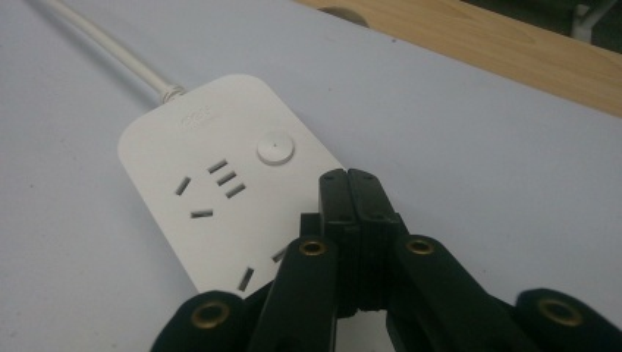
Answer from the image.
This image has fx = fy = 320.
Do you know how wide the round button is? Answer in a sentence.
=> Side to side, the width of the round button is about 1.4 cm.
